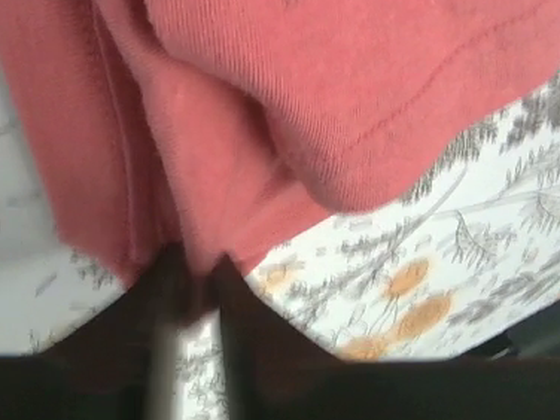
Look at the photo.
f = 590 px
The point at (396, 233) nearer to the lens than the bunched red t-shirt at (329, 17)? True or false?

false

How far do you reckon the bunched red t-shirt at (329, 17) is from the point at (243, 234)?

5.6 cm

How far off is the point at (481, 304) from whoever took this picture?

29.4 cm

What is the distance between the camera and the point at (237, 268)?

12.5 cm

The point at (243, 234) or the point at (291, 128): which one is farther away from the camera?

the point at (243, 234)

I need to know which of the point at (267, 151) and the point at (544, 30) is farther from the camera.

the point at (544, 30)

